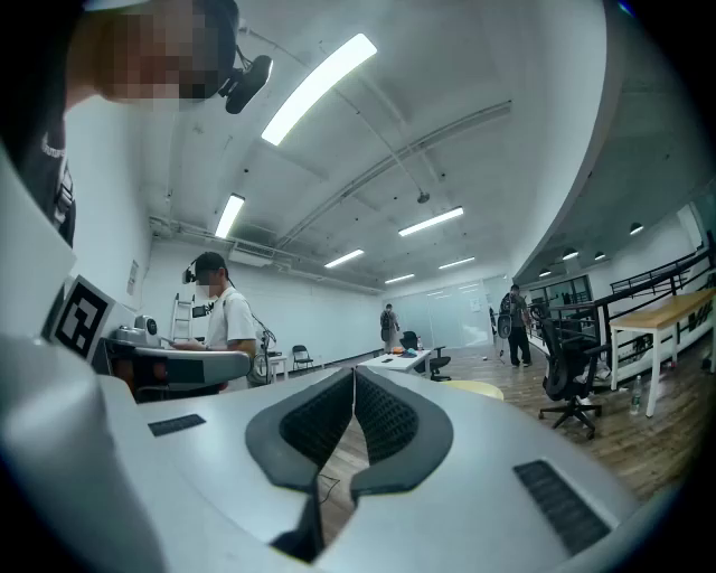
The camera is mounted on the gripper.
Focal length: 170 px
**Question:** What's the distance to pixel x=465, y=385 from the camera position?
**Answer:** 93 centimetres

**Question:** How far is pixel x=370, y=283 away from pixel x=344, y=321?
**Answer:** 208 centimetres

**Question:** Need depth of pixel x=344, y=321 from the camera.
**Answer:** 608 centimetres

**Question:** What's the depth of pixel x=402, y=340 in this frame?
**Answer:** 315 centimetres

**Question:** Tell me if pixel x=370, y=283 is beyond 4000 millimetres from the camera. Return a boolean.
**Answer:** true

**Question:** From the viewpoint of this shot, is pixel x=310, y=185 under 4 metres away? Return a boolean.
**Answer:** true

